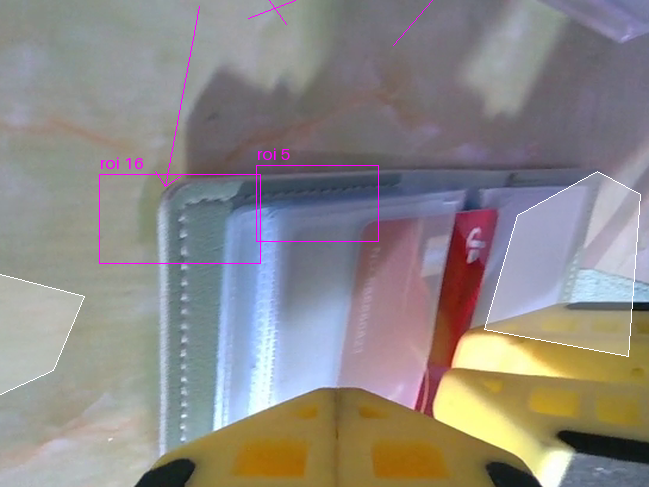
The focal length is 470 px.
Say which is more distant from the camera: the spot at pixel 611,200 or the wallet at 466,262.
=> My answer is the spot at pixel 611,200.
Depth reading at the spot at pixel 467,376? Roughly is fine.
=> Close to 117 mm.
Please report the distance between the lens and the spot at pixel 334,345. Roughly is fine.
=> That's 114 mm.
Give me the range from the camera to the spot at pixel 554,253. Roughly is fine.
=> The depth is 172 mm.
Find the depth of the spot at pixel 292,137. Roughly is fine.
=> 96 mm or so.
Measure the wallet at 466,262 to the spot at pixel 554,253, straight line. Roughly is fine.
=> Best guess: 59 mm.
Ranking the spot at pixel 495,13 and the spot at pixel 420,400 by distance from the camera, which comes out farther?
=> Looks like the spot at pixel 420,400.
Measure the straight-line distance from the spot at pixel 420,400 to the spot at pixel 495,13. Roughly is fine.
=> That's roughly 110 mm.
